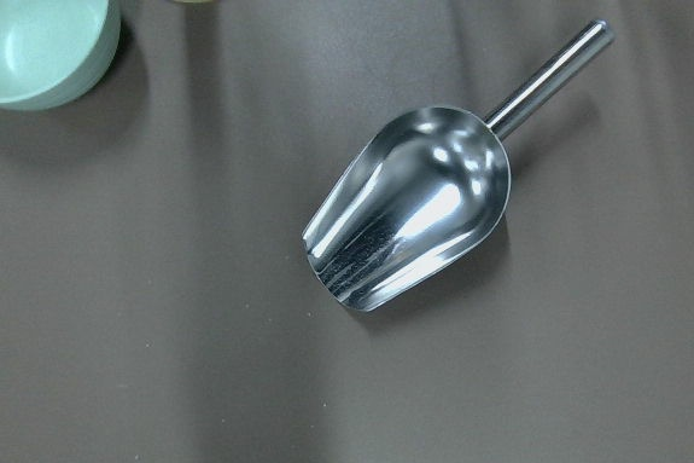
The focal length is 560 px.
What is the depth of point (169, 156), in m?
0.40
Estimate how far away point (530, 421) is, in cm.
37.1
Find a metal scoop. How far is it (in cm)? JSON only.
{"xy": [410, 231], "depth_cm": 35.7}
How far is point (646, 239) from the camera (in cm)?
37.8
